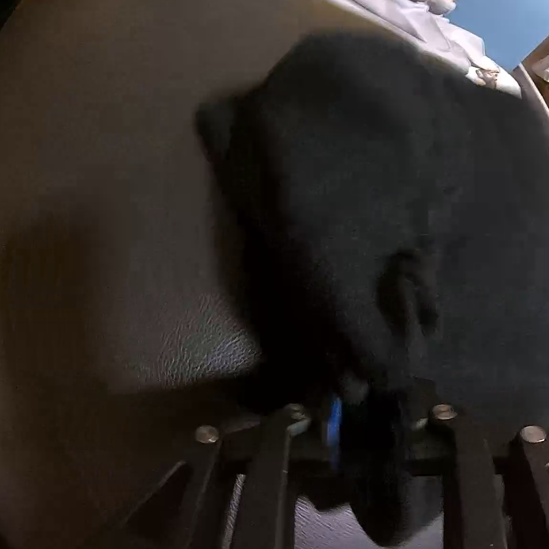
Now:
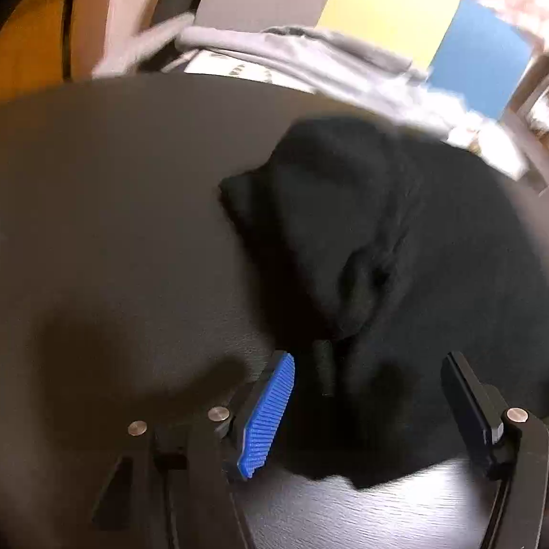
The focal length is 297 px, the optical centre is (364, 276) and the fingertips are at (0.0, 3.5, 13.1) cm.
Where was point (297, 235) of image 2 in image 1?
[308, 207]
